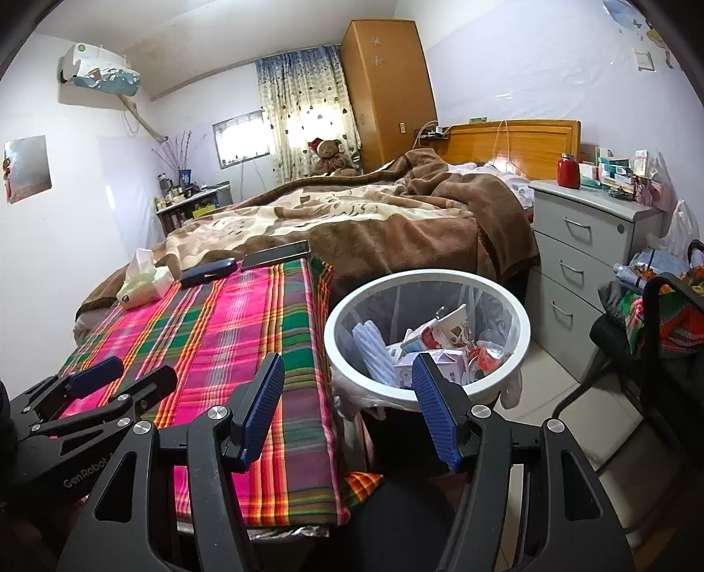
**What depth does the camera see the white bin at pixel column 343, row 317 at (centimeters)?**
34.8

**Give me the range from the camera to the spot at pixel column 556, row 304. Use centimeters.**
69.4

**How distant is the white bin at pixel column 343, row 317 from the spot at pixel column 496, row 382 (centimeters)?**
20.5

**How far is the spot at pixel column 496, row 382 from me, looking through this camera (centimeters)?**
19.5

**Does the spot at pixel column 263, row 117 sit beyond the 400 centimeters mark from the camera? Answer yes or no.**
No.

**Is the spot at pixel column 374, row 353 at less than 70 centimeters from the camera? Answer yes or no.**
Yes.

